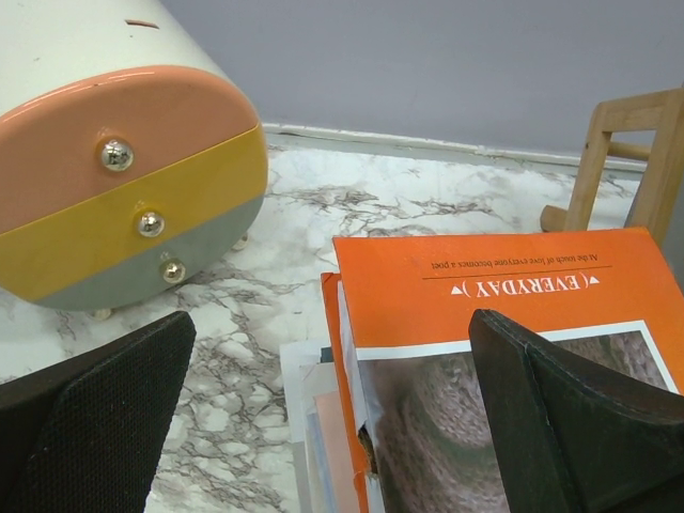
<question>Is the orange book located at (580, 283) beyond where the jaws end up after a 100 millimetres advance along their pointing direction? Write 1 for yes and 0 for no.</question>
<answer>0</answer>
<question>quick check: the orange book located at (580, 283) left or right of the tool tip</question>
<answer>Confirmed: right.</answer>
